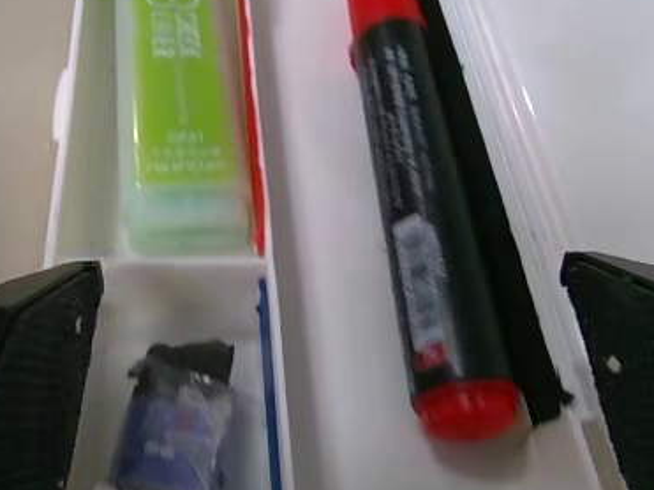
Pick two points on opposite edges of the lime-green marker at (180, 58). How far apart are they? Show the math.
Real span ≈ 2.3 cm
Opposite edges: (117, 60), (226, 57)
Span in the image = √((226 − 117)² + (60 − 57)²) = 109 px
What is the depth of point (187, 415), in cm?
11.4
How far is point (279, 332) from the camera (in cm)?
12.1
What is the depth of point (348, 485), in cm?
11.9
